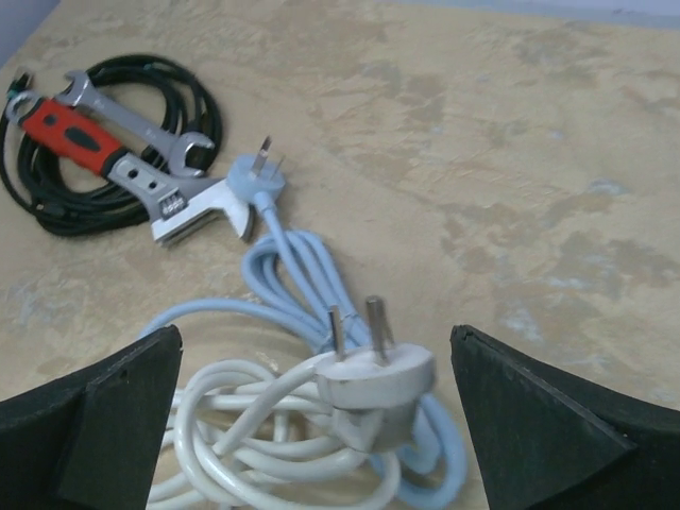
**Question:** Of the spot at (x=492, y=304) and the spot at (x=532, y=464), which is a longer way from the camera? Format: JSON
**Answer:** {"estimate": "spot at (x=492, y=304)"}

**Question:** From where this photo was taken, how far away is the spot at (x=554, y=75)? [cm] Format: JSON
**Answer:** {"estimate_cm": 32.5}

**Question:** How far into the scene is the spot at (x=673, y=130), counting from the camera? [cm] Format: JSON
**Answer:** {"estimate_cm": 29.0}

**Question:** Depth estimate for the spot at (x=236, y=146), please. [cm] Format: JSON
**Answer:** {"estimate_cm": 34.7}

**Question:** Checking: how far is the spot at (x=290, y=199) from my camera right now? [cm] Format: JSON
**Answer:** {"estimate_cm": 31.7}

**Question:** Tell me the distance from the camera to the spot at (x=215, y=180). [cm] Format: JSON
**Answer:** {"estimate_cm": 31.4}

